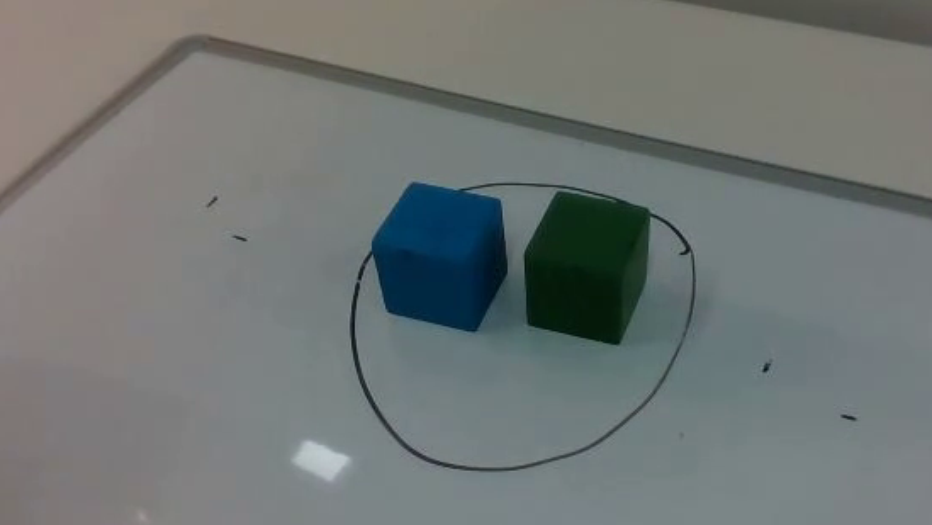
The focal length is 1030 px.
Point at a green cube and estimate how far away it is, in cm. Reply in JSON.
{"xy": [586, 257], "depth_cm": 47.5}
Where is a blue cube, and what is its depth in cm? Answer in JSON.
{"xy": [438, 245], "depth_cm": 48.7}
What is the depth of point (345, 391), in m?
0.500
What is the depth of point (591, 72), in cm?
67.9
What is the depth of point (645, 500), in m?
0.451
